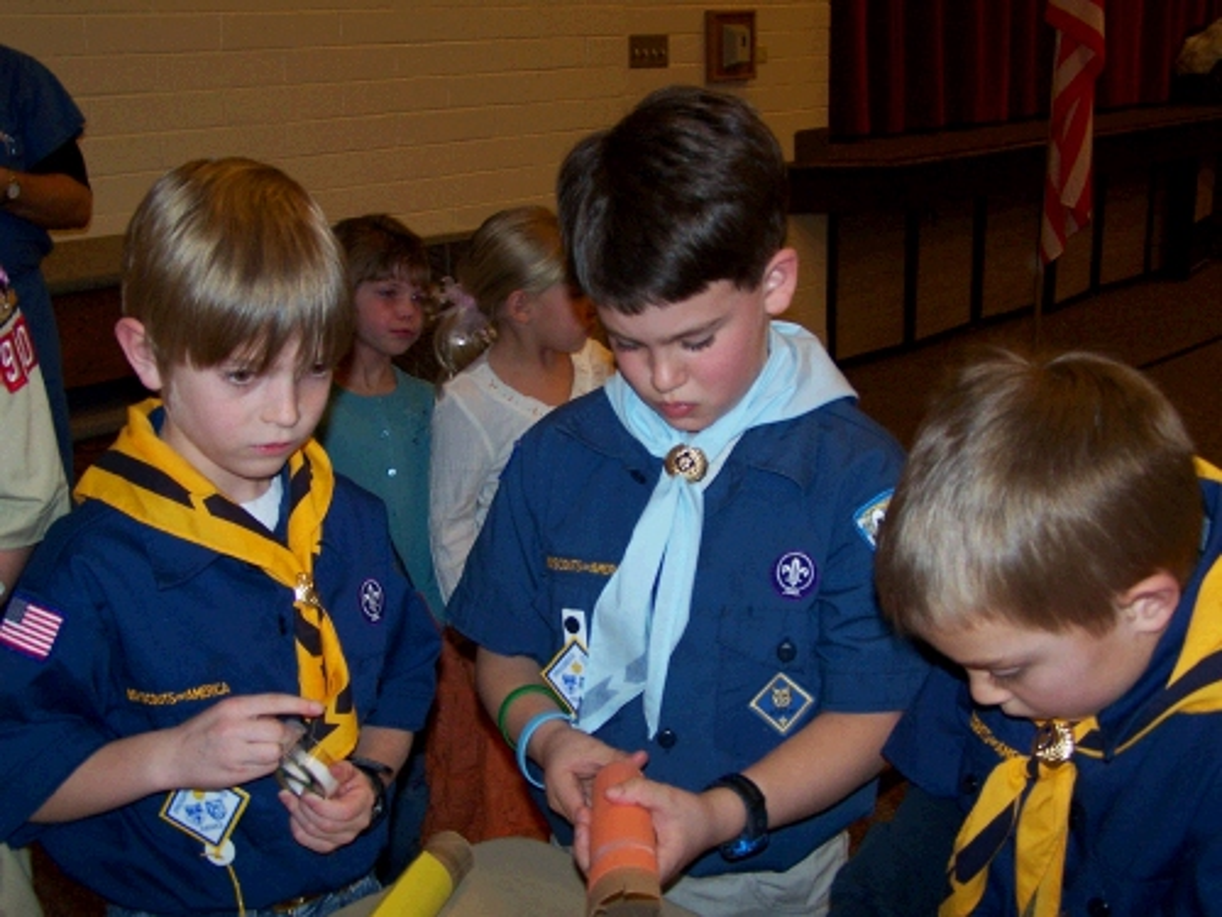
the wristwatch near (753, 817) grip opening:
0.1 feet
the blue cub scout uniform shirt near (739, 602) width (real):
1.1 feet
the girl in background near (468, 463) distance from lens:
6.5 feet
